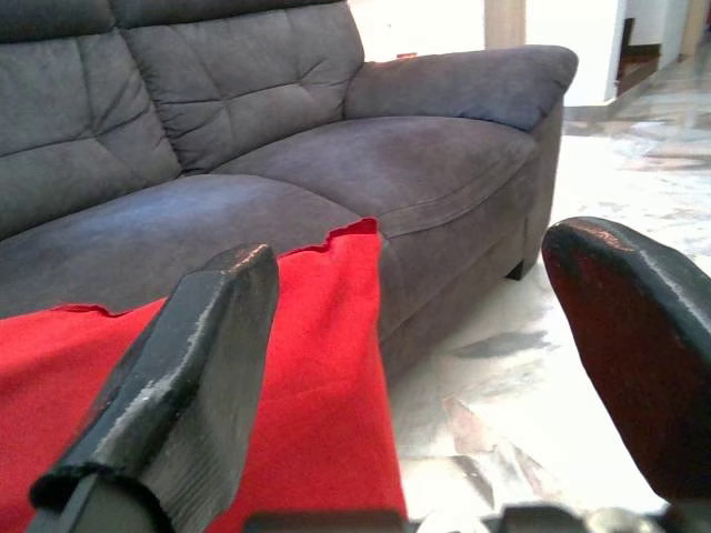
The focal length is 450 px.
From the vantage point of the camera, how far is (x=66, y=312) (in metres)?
0.235

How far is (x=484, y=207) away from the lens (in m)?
0.808

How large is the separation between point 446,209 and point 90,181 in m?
0.636

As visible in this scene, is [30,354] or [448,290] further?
[448,290]

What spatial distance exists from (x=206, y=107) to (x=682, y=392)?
102.0 centimetres

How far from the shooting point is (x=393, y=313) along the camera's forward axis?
674 millimetres

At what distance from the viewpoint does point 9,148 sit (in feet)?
2.464

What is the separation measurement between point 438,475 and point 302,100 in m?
0.872

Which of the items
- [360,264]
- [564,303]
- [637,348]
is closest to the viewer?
[637,348]

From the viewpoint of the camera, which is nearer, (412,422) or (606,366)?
(606,366)

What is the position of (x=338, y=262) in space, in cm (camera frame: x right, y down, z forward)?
(-1.2, 0.3, 30.1)

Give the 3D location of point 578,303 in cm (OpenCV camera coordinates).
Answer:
(4.5, 0.9, 8.9)

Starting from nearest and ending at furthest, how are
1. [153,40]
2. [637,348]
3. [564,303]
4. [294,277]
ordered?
1. [637,348]
2. [564,303]
3. [294,277]
4. [153,40]

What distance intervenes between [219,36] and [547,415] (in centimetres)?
101.6

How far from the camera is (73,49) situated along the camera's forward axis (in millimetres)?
827

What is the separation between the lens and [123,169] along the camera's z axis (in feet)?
2.746

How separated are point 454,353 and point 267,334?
893 mm

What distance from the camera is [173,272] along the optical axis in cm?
49.6

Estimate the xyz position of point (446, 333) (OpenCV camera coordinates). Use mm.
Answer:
(177, 147, 869)

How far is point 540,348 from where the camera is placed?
2.992 ft

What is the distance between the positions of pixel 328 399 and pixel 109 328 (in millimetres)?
113

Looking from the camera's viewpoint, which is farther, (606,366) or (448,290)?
(448,290)

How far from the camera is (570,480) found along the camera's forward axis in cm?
65.5
